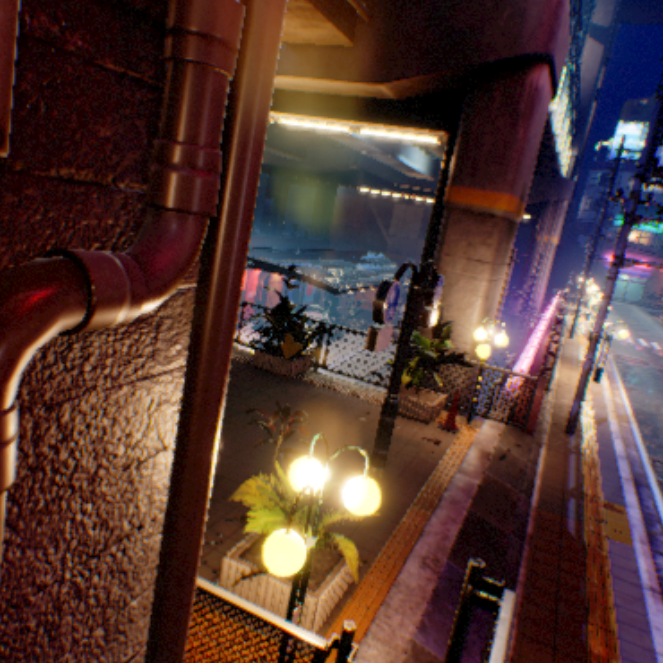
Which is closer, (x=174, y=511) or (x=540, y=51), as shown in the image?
(x=174, y=511)

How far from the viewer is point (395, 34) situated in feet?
41.3

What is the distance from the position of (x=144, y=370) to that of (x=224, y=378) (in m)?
0.36

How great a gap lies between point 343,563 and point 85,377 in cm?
441

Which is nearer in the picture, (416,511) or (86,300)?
(86,300)

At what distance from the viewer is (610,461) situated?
1234 cm

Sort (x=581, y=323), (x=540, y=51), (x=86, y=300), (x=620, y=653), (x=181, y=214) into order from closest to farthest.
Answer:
(x=86, y=300)
(x=181, y=214)
(x=620, y=653)
(x=540, y=51)
(x=581, y=323)

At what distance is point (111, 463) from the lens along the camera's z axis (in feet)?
8.04

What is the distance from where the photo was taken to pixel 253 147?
88.5 inches

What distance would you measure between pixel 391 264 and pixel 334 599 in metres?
39.8

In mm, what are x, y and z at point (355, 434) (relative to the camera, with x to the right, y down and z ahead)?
(431, 1885, 10609)

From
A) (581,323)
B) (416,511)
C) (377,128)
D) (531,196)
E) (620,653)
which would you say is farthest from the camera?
(531,196)

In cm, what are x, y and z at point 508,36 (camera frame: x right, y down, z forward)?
(360, -605, 1173)

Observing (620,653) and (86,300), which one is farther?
(620,653)

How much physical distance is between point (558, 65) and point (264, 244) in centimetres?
3498

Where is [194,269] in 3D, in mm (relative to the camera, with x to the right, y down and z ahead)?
(-644, -292, 2659)

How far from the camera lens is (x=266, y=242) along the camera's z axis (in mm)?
46926

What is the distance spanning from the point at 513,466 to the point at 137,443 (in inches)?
368

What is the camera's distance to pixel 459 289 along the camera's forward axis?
13.4m

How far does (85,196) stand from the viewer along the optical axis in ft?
6.43

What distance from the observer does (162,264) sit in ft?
6.44

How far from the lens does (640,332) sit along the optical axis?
40.3 m

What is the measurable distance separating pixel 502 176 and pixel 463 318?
10.7 ft
